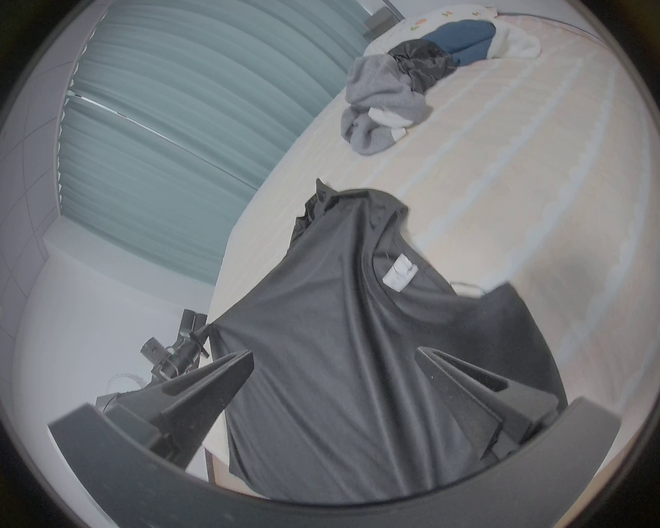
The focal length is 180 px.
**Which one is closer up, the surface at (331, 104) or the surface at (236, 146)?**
the surface at (331, 104)

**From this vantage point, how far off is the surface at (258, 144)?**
~119.2 centimeters

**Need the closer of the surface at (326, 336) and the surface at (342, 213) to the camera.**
the surface at (326, 336)

